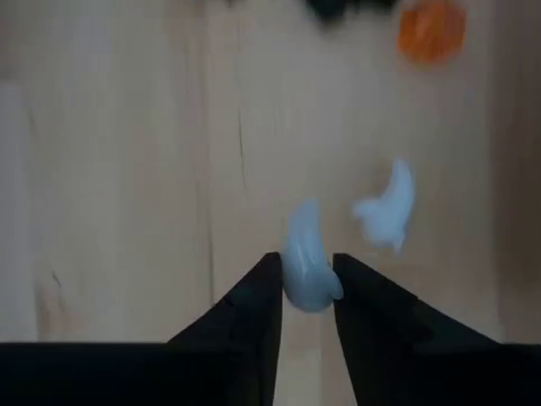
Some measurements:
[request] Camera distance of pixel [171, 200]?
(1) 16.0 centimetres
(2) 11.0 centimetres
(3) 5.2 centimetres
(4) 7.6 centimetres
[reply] (1)
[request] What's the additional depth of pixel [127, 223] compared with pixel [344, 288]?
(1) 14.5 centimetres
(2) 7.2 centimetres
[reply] (2)
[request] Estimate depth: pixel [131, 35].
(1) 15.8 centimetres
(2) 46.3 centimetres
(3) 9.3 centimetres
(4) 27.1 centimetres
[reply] (1)
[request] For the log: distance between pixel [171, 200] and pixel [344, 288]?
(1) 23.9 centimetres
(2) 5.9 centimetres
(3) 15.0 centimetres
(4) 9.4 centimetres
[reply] (4)
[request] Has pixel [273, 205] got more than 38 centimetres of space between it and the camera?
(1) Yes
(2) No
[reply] (2)
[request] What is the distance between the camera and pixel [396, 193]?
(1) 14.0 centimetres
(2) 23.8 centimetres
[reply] (1)
